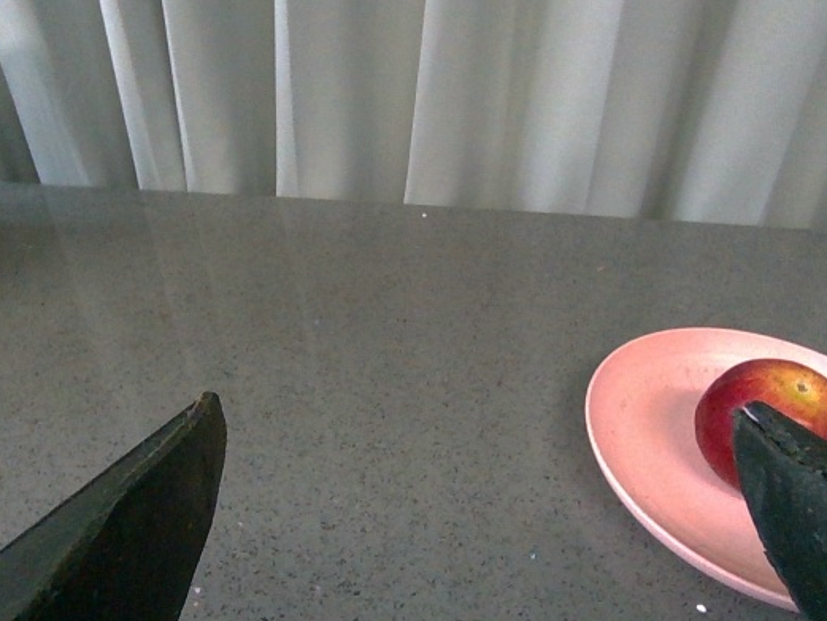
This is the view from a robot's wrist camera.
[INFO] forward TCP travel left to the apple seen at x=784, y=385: 20.4 centimeters
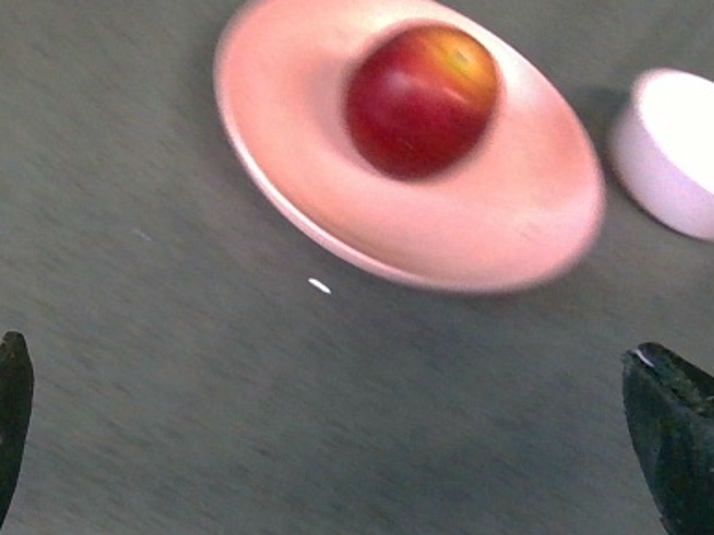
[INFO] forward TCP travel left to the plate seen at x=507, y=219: 27.0 centimeters
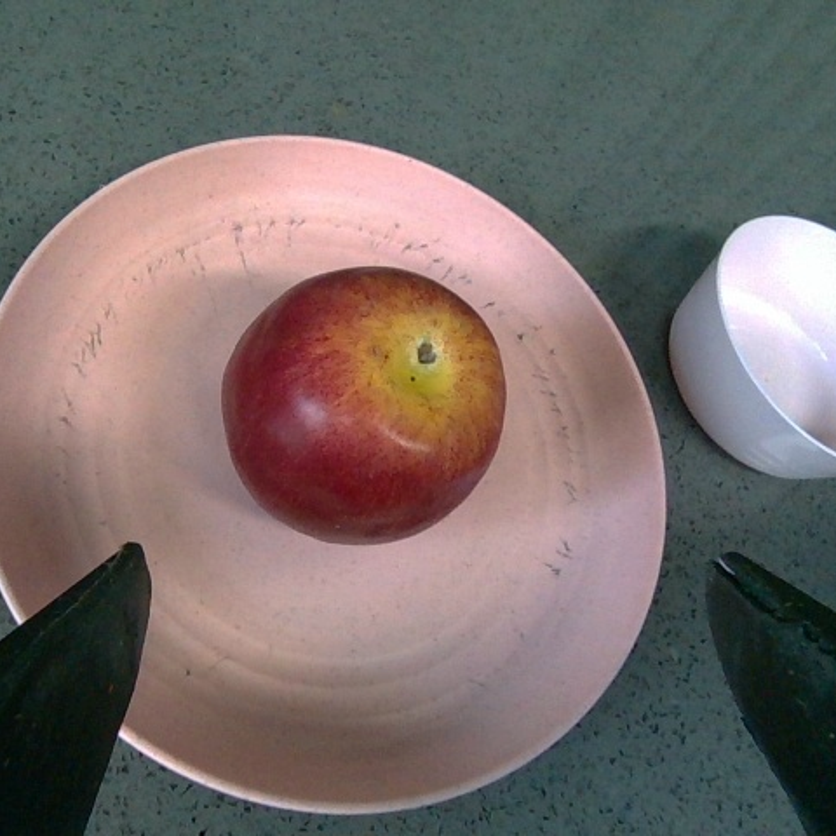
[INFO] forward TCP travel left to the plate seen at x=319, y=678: 6.3 centimeters
